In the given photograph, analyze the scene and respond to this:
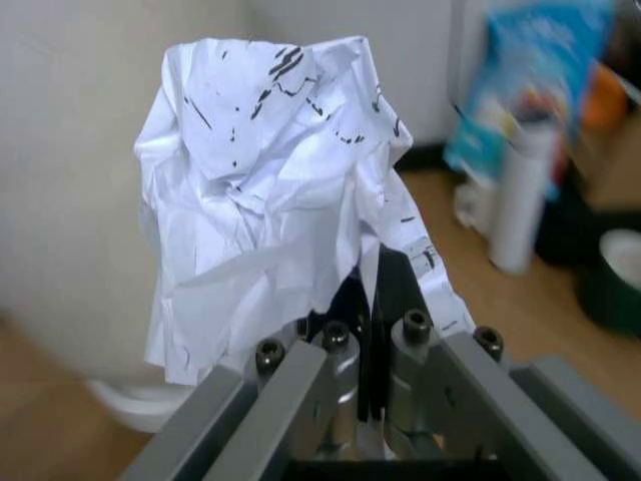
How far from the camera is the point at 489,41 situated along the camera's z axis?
657mm

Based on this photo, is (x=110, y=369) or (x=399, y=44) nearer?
(x=110, y=369)

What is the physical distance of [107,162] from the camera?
279 millimetres

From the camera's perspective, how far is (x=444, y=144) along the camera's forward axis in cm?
81.4

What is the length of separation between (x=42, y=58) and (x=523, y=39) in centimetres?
71.1

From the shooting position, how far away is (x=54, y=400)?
643mm

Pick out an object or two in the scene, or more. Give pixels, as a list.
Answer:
- paper (269, 190)

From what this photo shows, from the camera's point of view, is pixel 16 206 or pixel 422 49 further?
pixel 422 49

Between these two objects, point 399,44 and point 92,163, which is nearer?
point 92,163

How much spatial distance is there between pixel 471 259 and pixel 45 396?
0.889 m

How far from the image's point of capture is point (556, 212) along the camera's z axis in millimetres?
560

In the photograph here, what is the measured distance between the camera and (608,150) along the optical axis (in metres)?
0.503

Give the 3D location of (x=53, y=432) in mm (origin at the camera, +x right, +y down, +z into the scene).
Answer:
(-496, 265, 602)

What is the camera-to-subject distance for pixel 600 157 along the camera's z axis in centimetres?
51.0

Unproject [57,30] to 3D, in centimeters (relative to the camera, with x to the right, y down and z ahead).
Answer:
(-18.8, -11.5, 23.1)

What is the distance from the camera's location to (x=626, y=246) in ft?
1.586

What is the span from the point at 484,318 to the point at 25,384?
0.927 m

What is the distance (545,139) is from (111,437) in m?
0.811
